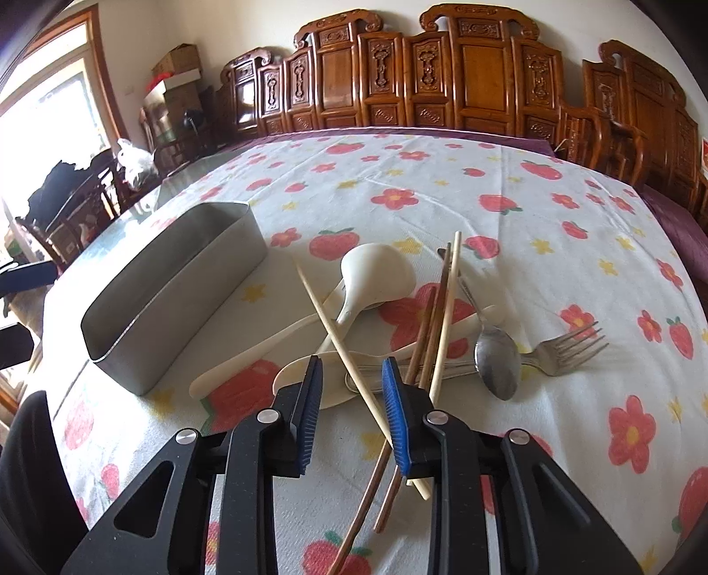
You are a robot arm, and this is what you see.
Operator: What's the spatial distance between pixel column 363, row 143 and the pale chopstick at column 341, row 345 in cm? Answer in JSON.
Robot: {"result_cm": 49.7}
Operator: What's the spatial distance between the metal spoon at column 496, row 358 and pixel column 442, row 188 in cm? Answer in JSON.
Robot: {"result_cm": 24.9}
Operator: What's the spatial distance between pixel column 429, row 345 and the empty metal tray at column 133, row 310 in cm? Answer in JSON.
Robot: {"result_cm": 30.9}
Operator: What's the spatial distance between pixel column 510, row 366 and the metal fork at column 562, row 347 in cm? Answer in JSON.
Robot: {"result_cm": 5.0}
